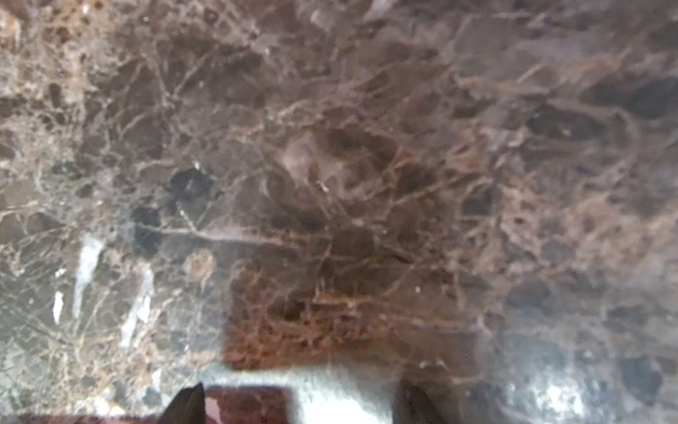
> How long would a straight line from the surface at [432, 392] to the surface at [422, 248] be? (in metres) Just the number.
0.032
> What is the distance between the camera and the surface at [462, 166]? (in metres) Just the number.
0.089
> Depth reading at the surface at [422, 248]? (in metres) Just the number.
0.094
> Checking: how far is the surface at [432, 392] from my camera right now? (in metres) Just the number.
0.102
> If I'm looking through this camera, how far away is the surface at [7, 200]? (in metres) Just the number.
0.105
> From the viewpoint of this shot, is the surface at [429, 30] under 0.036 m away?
No.
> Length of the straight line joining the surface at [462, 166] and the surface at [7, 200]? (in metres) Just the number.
0.117
